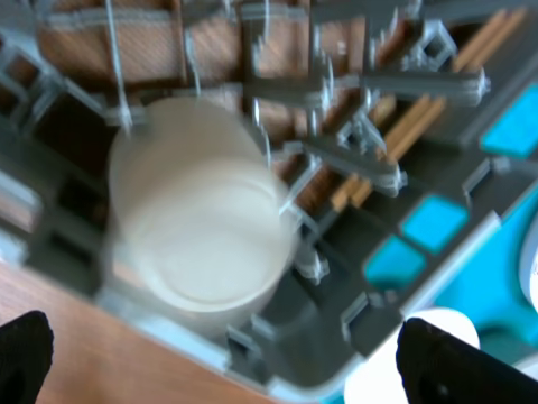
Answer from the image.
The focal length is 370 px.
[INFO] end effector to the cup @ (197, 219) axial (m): 0.05
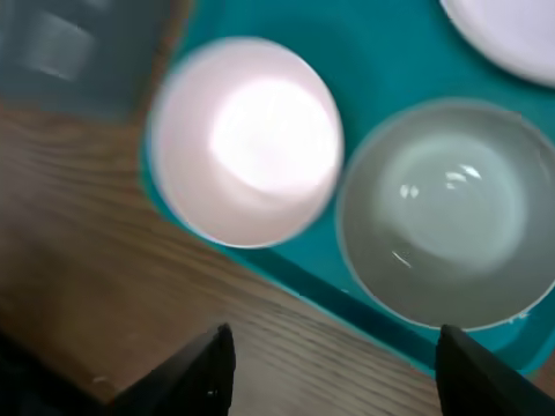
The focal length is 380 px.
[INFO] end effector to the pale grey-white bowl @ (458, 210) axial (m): 0.14
